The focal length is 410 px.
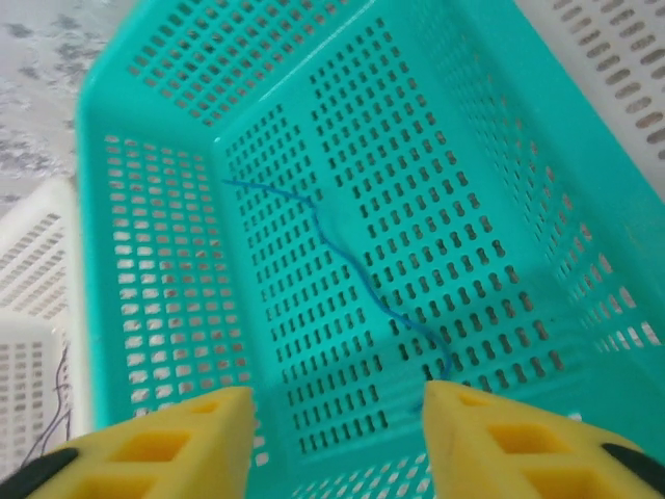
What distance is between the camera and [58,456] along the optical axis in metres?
0.062

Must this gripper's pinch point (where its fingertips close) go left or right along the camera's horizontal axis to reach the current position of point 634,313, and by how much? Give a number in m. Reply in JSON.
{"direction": "right", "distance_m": 0.082}

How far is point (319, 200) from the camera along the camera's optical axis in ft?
0.943

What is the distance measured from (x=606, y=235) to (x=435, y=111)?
0.163 m

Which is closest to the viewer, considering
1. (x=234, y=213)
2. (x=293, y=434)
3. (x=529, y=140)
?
(x=529, y=140)

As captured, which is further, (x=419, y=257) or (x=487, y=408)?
(x=419, y=257)

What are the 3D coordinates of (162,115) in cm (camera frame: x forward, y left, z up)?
(32.7, 13.9, 10.9)

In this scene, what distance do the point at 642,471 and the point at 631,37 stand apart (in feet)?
0.761

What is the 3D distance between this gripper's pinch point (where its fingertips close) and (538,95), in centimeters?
10.1

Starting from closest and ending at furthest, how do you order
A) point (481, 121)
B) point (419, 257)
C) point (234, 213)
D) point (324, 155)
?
point (481, 121) < point (419, 257) < point (324, 155) < point (234, 213)

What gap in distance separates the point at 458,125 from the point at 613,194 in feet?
0.481

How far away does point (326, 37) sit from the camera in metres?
0.303

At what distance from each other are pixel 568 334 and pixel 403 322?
8.4 cm

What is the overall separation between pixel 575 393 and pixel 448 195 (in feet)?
0.383

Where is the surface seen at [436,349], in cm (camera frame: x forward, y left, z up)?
(22.2, -5.6, -5.5)

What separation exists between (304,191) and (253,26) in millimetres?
125

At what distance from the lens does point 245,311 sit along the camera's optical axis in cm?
30.1

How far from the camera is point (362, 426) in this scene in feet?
0.783

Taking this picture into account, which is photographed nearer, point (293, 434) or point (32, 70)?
point (293, 434)

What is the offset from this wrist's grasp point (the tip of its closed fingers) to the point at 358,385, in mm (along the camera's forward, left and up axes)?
(151, -14, -46)

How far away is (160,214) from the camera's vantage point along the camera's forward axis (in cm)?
29.8

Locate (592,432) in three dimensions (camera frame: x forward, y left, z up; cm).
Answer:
(6.6, -4.2, -3.0)

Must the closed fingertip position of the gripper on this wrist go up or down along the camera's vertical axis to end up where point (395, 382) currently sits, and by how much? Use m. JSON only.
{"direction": "down", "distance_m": 0.040}

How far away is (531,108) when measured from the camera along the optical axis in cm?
11.8

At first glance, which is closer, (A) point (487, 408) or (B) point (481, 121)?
(A) point (487, 408)

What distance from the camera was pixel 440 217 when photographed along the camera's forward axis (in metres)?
0.234

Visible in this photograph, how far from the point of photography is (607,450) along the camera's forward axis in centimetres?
6.0
